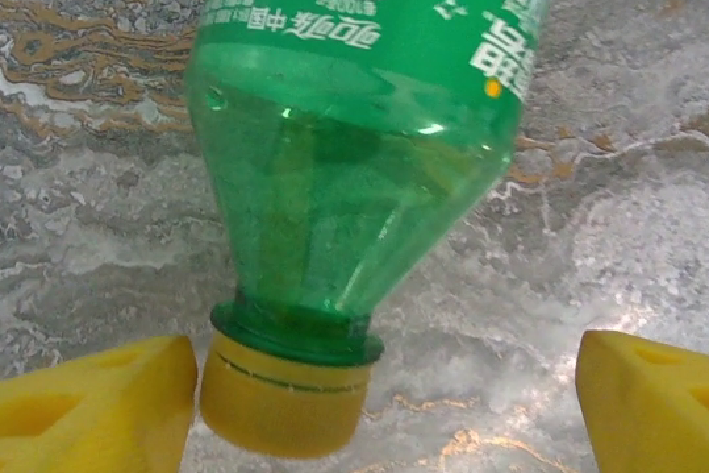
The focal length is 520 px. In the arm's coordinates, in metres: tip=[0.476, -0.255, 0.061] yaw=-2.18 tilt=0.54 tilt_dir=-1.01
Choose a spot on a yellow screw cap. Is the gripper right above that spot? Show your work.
Yellow screw cap: pixel (286, 406)
Going straight down, the gripper lands at: (384, 362)
Gap right in the image ≈ -0.019 m
Gap up in the image ≈ -0.003 m
Image right, in the arm's axes = (cos(yaw), sin(yaw)) = (cos(-2.18), sin(-2.18)) = (-0.572, -0.820)
Image up, in the arm's axes = (-sin(yaw), cos(yaw)) = (0.820, -0.572)
Move = gap right * image right + gap up * image up = -0.019 * (-0.572, -0.820) + (-0.003) * (0.820, -0.572) = (0.008, 0.017) m
Goal = tip + move = (0.476, -0.255) + (0.008, 0.017) = (0.484, -0.238) m
Length of the move = sqrt(0.008^2 + 0.017^2) = 0.019 m
Lined up (within 0.02 m)? 0.019 < 0.02, so yes
